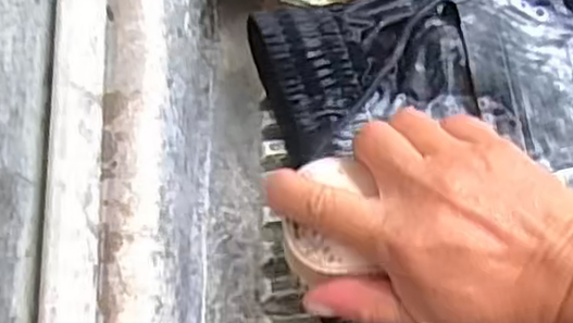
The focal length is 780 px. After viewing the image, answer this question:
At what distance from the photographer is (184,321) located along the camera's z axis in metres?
0.369

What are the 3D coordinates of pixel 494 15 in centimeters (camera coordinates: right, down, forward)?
(10.7, -7.5, 39.2)

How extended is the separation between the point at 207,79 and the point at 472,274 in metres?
0.199

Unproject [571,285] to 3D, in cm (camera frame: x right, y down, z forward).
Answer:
(10.6, 4.7, 28.5)

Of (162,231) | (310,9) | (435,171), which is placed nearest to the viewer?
(435,171)

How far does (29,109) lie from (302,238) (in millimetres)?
133

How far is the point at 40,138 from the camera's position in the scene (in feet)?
1.178

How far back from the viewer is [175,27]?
0.406 metres

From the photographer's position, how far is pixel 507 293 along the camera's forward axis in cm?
29.6

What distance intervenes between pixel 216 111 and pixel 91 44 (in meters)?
0.082

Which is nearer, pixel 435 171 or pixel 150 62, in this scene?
pixel 435 171

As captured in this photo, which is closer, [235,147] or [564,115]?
[564,115]

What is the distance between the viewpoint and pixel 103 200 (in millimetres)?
358

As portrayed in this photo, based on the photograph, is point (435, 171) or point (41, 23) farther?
point (41, 23)

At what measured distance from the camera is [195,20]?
0.438 metres

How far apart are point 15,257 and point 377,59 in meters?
0.191

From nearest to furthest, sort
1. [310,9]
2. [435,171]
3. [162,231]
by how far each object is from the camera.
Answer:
[435,171] < [162,231] < [310,9]

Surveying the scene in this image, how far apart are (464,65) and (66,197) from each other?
7.76 inches

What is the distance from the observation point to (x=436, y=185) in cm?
30.6

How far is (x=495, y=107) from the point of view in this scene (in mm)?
382

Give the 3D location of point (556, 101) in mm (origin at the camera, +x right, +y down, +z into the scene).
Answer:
(134, -29, 374)

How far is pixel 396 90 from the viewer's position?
1.304 ft

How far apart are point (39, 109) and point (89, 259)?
7.3 centimetres
